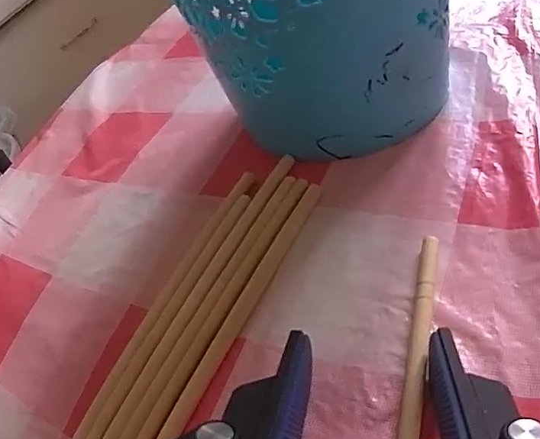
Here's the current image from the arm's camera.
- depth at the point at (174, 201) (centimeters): 20
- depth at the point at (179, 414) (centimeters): 13
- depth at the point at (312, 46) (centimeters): 15
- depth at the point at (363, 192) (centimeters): 17
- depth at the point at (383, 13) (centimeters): 14
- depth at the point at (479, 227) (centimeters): 14
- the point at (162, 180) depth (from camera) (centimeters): 22
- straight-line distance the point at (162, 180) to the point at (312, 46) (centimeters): 10
